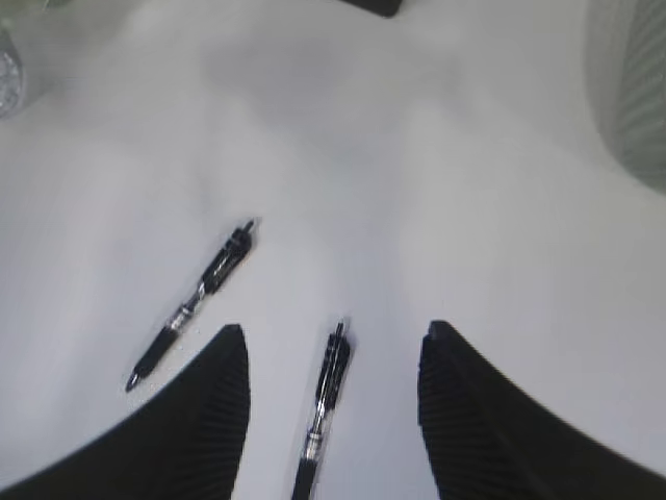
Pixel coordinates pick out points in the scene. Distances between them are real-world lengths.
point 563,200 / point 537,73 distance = 8.1 cm
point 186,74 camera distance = 35.5 cm
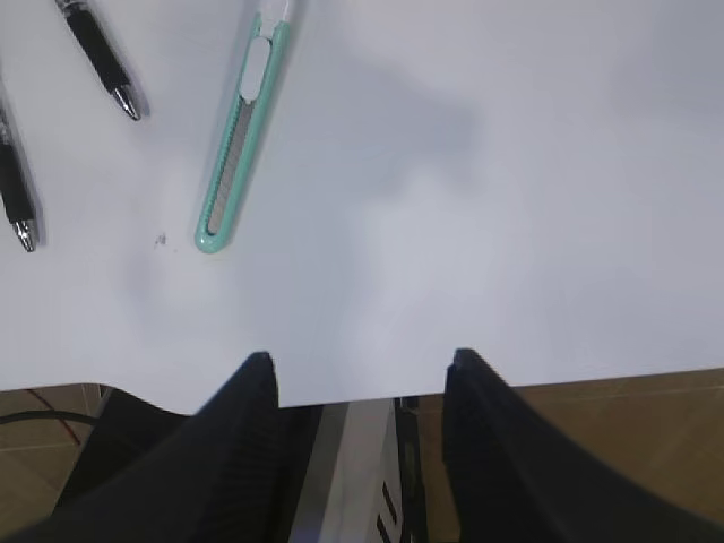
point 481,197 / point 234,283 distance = 13.4 cm
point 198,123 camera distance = 27.7 cm
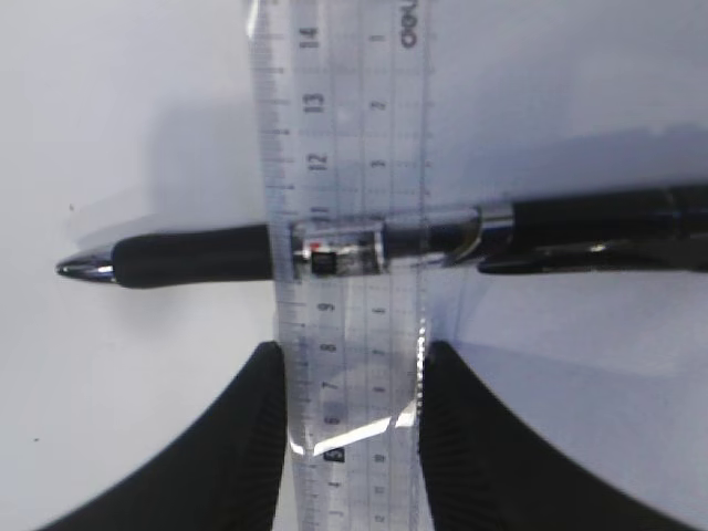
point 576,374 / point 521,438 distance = 3.9 cm
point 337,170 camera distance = 9.3 cm
